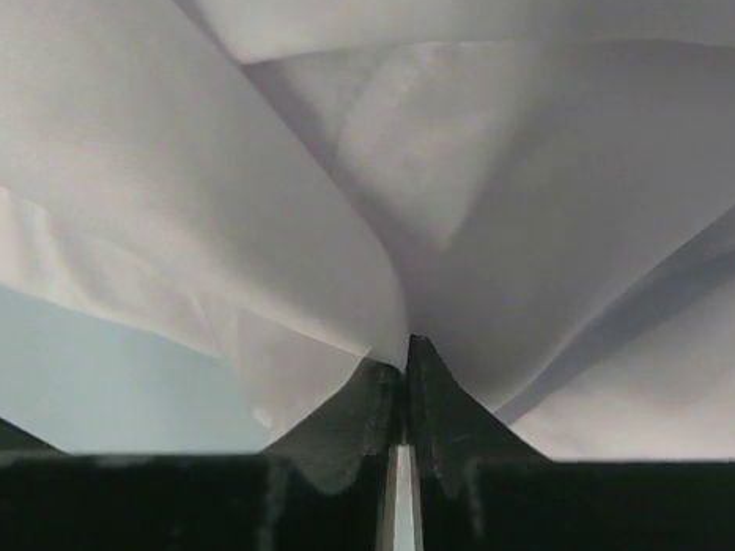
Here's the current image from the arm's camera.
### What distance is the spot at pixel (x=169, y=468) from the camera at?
about 35 mm

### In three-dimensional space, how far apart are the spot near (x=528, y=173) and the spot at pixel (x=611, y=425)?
about 65 mm

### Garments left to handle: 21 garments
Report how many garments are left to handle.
There are 21 garments left to handle.

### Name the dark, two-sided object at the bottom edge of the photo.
Black gripper jaws

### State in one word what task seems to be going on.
Grasping

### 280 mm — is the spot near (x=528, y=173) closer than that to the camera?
yes

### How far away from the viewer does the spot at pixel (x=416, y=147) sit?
about 122 mm

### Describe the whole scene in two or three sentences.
A dark gripper at the bottom of the view is closed at the edge of a pale, whitish piece of fabric. The cloth hangs in soft, overlapping folds and fills most of the picture. A plain light blue-green surface shows at the lower left.

